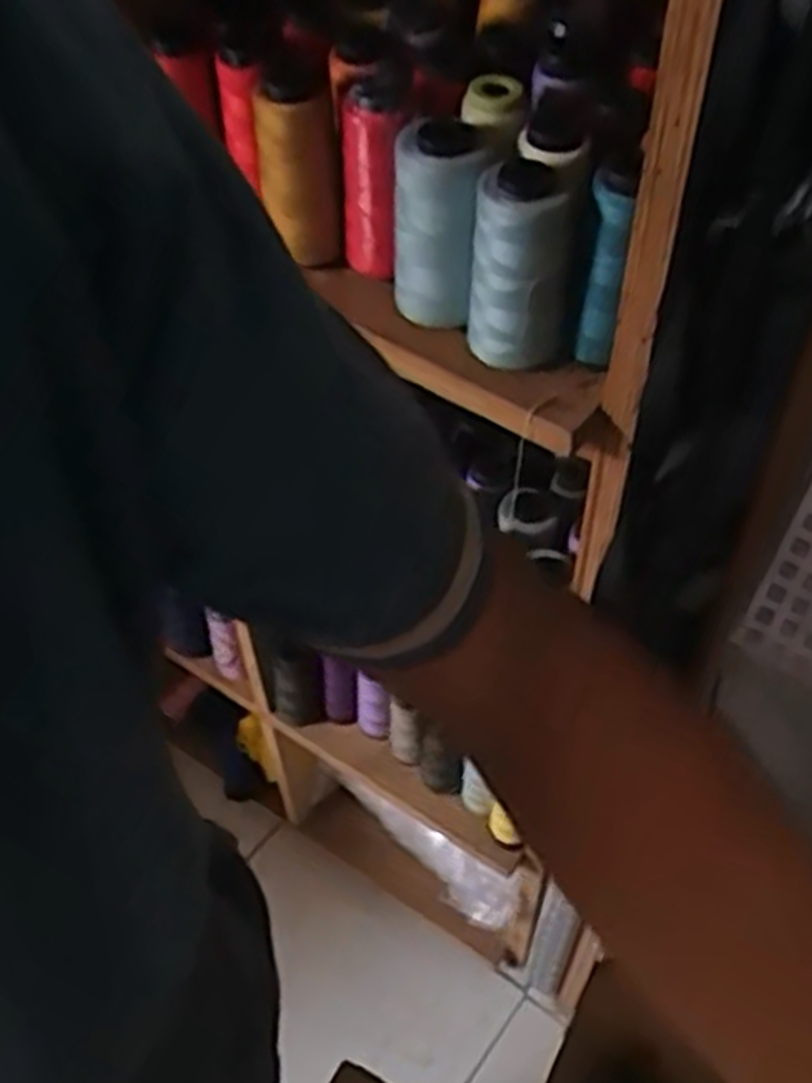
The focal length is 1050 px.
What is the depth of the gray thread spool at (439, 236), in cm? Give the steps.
Edges: (447, 118), (440, 328)
Real size ≈ 11.5 cm
Apparent size = √((447 − 440)² + (328 − 118)²) = 210 px
Depth = focal length × real size ÷ apparent size = 1050 × 11.5 ÷ 210 = 57.5 cm
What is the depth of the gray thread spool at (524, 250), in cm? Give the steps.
Edges: (527, 158), (512, 370)
Real size ≈ 11.3 cm
Apparent size = √((527 − 512)² + (370 − 158)²) = 213 px
Depth = focal length × real size ÷ apparent size = 1050 × 11.3 ÷ 213 = 55.7 cm
